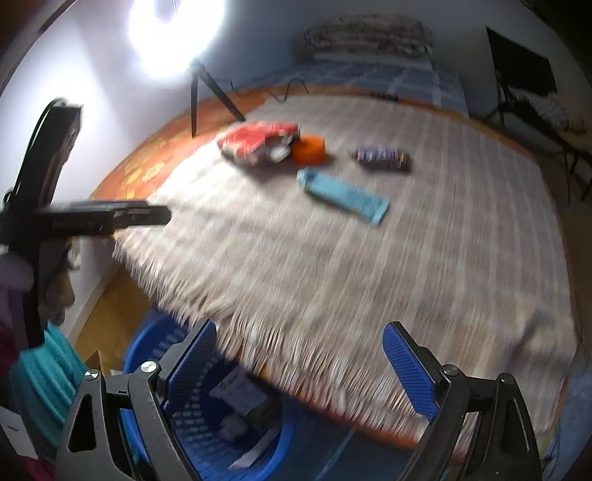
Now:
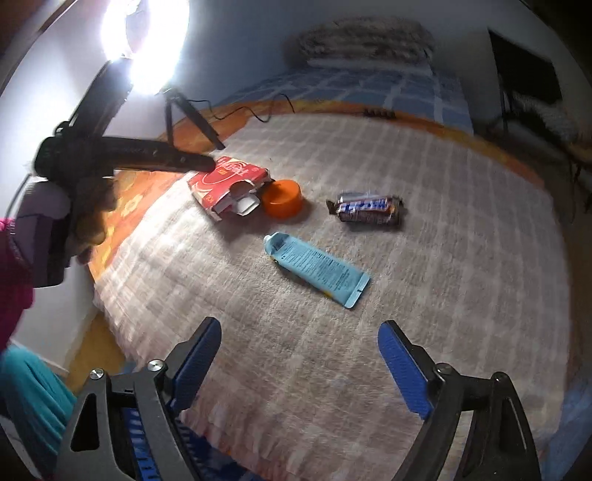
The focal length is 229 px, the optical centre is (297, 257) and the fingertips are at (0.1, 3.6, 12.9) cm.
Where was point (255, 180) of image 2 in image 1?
[286, 133]
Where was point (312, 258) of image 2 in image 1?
[340, 188]
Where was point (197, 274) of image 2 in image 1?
[231, 208]
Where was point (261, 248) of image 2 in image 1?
[294, 184]
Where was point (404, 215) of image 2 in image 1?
[411, 164]
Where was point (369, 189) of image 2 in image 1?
[381, 146]
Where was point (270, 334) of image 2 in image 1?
[307, 247]
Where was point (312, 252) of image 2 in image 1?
[339, 184]
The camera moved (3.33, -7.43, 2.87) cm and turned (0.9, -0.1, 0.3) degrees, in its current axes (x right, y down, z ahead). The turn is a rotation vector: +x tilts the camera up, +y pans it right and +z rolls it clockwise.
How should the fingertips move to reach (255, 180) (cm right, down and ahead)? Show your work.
Same point in image 1: (286, 133)
Lens distortion: too large to triangulate
Depth by eye ≈ 24.2 cm
Right of the camera ≈ -4.8 cm
Down from the camera ≈ -8.6 cm
From the fingertips = (right, down, depth) - fingertips = (-4.8, -8.6, 24.2) - (0.1, 3.6, 12.9) = (-4.9, -12.2, 11.3) cm
Between the fingers? no
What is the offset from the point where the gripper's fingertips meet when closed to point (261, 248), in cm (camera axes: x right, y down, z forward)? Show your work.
Same point in image 1: (294, 184)
Lens distortion: small
With the camera's turn undone = (294, 184) rotated by (-0.9, 0.1, -0.3) degrees = (294, 188)
Disparity in y = 188 - 248 = -60 px
Pixels from centre = 188 - 257 = -69 px
Depth = (focal length · move down - pixels from centre · move ahead) / disparity = (229 · (-7.43) - (-69) · 2.87) / (-60) = (-1701.47 - (-198.03)) / (-60) = -1503.44 / (-60) = 25.1 cm
Right of the camera = (x - centre x) · depth / focal length = (261 - 297) · 25.1 / 229 = -3.9 cm
Down from the camera = (y - centre y) · depth / focal length = (248 - 257) · 25.1 / 229 = -1.0 cm
From the fingertips = (right, down, depth) - fingertips = (-3.9, -1.0, 25.1) - (0.1, 3.6, 12.9) = (-4.0, -4.6, 12.2) cm
Between the fingers? no
